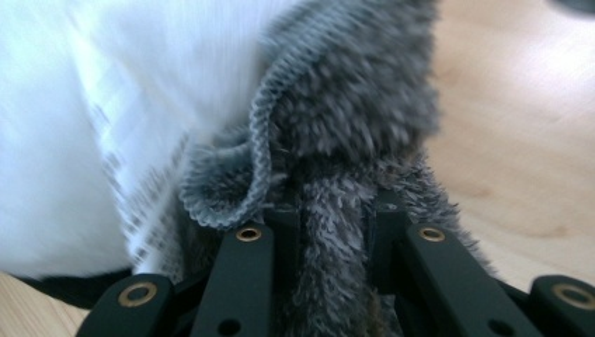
A string stretched from the grey cloth at x=350, y=106 to the spot at pixel x=372, y=91 would measure 0.8 centimetres.
Measured from the camera, the grey cloth at x=350, y=106 is 8.3 centimetres away.
The z-distance from the camera to the spot at pixel x=550, y=139 is 15.4 centimetres.
